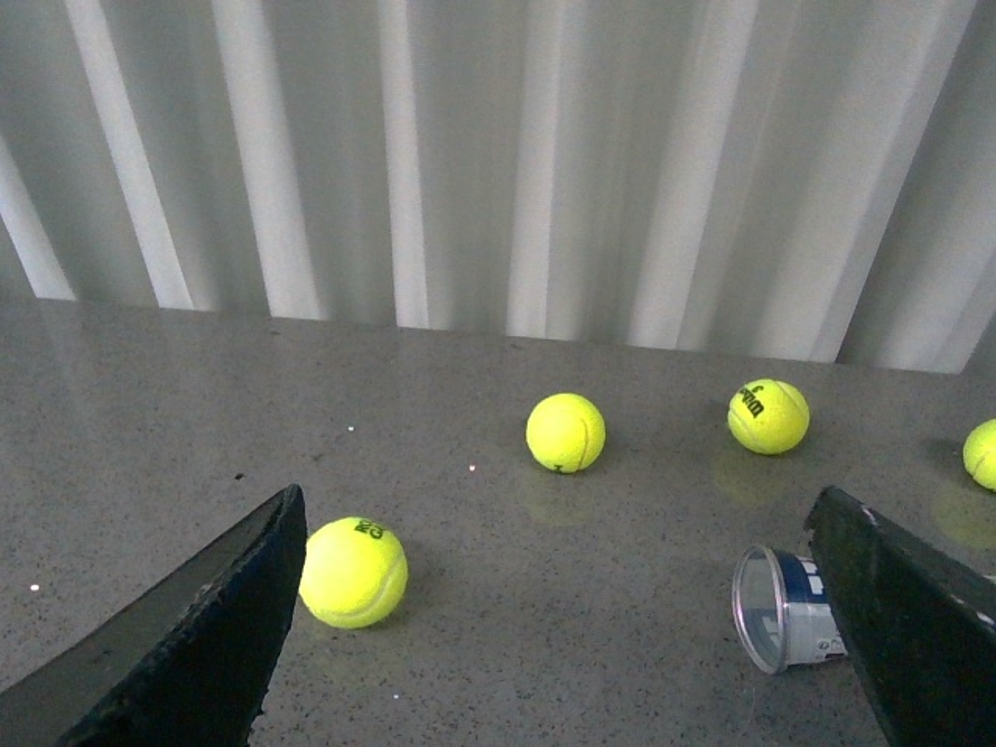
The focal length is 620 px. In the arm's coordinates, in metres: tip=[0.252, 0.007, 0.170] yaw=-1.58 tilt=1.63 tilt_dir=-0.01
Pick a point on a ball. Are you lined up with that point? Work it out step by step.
Ball: pixel (354, 576)
Where the gripper would land if it went straight down: below the image
Gap right in the image ≈ -0.087 m
Gap up in the image ≈ 0.192 m
Image right, in the arm's axes = (cos(yaw), sin(yaw)) = (cos(-1.58), sin(-1.58)) = (-0.009, -1.000)
Image up, in the arm's axes = (-sin(yaw), cos(yaw)) = (1.000, -0.009)
Move = gap right · image right + gap up · image up = -0.087 · (-0.009, -1.000) + 0.192 · (1.000, -0.009) = (0.193, 0.085) m
Goal = tip + move = (0.252, 0.007) + (0.193, 0.085) = (0.445, 0.092) m
Distance to move = √(0.193² + 0.085²) = 0.211 m
Lined up (within 0.02 m)? 0.211 ≥ 0.02, so no
